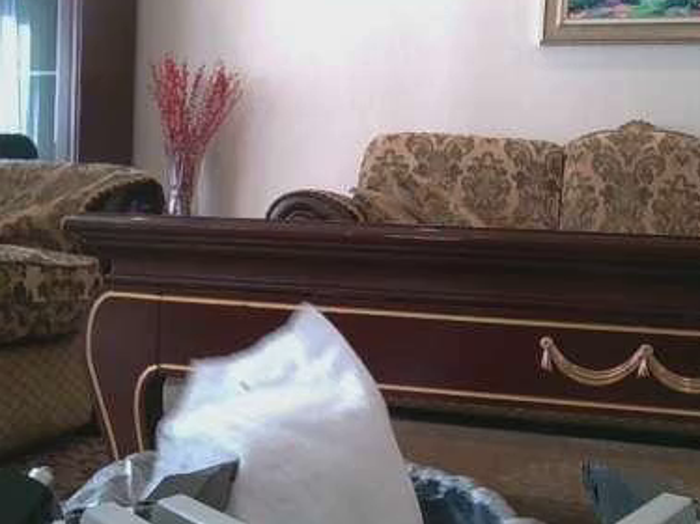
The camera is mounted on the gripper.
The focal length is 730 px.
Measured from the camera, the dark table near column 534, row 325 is 0.84 m away.
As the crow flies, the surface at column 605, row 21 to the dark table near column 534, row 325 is 2.34 m.
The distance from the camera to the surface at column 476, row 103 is 2.94 m.
